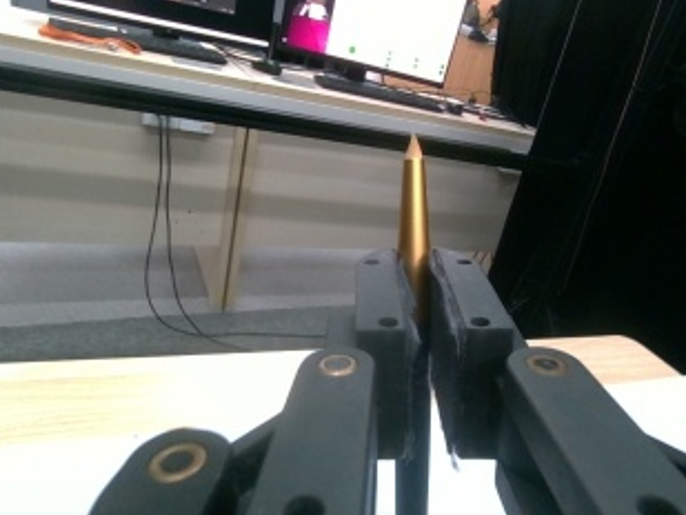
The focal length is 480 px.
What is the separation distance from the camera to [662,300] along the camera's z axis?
1.29m

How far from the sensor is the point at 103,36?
125.3cm

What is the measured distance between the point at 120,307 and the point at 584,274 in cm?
145.6

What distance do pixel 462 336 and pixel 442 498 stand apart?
0.28 meters

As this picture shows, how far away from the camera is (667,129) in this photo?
1298 mm

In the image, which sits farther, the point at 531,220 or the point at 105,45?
the point at 531,220

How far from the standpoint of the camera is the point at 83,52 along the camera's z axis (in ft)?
3.49

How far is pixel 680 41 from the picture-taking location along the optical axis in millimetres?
1194

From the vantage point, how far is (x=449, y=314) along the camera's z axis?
0.277ft

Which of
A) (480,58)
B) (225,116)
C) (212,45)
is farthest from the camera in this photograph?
(480,58)

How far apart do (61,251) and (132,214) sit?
1.575ft

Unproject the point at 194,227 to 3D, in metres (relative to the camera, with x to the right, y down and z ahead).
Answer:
(-0.428, -0.087, 1.420)

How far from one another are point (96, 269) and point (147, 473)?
1.72m

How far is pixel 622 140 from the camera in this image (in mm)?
1310

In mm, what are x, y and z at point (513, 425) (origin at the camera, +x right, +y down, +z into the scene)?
(26, 25, 71)

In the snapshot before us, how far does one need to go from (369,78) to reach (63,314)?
1287 millimetres

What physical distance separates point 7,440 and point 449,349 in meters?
0.34

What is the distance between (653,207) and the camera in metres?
1.32

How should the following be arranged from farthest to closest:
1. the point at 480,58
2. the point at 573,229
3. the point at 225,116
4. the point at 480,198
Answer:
the point at 480,58, the point at 480,198, the point at 573,229, the point at 225,116

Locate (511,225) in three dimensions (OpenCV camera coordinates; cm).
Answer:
(50.7, -9.7, 141.8)

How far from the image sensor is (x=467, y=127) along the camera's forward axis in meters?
1.58

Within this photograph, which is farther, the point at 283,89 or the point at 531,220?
the point at 531,220

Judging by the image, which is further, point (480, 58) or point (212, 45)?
point (480, 58)
